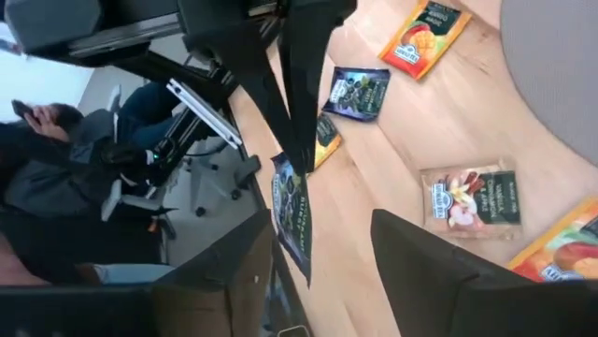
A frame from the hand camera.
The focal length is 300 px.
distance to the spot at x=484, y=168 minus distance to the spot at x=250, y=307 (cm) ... 19
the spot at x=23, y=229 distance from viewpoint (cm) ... 128
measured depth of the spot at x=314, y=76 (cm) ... 14
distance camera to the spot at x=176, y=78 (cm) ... 49
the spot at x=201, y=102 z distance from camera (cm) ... 50
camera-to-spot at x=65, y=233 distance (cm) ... 141
